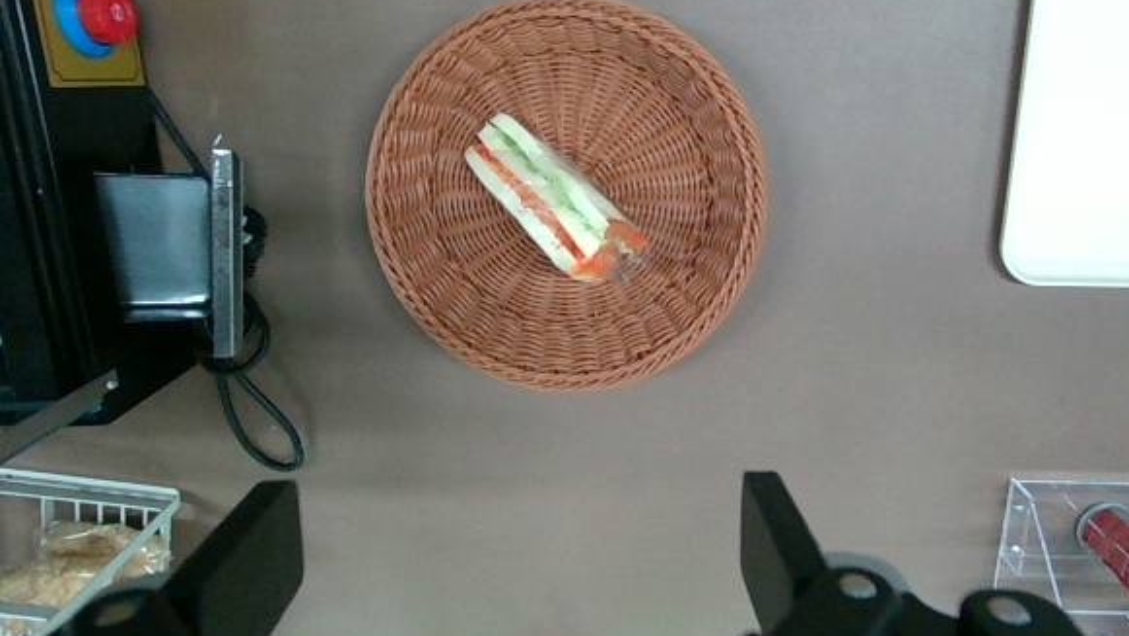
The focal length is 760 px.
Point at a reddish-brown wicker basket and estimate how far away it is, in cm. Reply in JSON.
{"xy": [438, 282], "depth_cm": 58.6}
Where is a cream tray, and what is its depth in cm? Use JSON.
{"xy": [1108, 146], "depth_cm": 59.2}
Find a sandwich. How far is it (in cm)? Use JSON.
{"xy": [554, 201], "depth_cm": 50.3}
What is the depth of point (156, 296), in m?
0.547
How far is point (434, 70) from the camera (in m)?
0.537
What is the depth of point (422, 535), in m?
0.673
